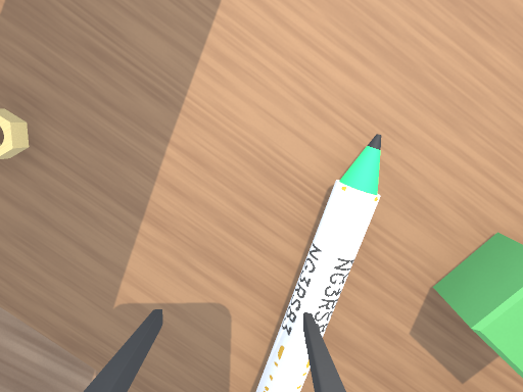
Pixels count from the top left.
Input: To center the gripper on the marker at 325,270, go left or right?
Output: right
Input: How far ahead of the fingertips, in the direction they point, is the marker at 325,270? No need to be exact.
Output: approximately 0.01 m
